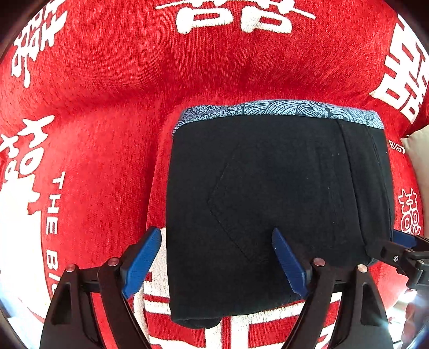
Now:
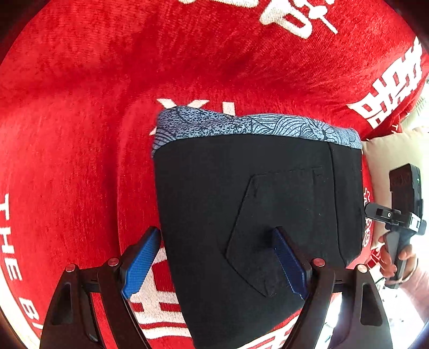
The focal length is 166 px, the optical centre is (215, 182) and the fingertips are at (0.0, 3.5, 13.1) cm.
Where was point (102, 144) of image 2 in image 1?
[145, 142]
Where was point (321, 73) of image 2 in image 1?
[322, 62]
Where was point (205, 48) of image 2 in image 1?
[213, 63]
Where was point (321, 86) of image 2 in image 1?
[331, 77]
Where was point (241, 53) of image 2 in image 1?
[243, 61]
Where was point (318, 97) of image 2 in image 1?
[335, 90]
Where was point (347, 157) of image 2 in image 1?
[365, 135]
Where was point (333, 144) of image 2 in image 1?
[342, 121]
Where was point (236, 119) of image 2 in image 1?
[231, 106]
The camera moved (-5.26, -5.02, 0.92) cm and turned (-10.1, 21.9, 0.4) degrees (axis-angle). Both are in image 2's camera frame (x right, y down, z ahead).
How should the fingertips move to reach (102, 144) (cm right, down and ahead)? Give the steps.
In image 1: (145, 142)
Lens distortion: too large to triangulate
Estimated depth: about 14.8 cm
Right of the camera: about -12.5 cm
Down from the camera: about -4.3 cm
From the fingertips = (right, down, depth) - fingertips = (-12.5, -4.3, 14.8) - (0.0, 3.5, 13.1) = (-12.5, -7.8, 1.7) cm
Between the fingers? no
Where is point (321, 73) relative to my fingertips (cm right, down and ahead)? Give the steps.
In image 1: (322, 62)
Lens distortion: too large to triangulate
Estimated depth: about 15.4 cm
Right of the camera: about 14.3 cm
Down from the camera: about -14.7 cm
From the fingertips = (right, down, depth) - fingertips = (14.3, -14.7, 15.4) - (0.0, 3.5, 13.1) = (14.3, -18.2, 2.3) cm
Between the fingers? no
